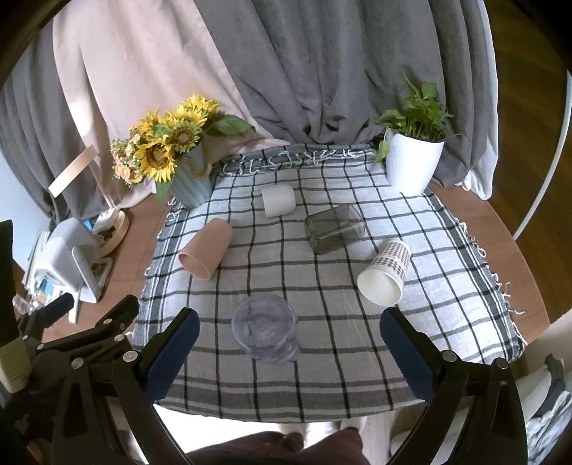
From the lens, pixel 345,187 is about 19.6 in away.
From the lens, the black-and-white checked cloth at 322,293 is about 13.5 in away.
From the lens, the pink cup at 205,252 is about 13.9 in away.
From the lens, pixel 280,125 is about 22.8 in away.
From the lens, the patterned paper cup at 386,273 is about 10.6 in away.
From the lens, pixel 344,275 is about 14.0 in away.
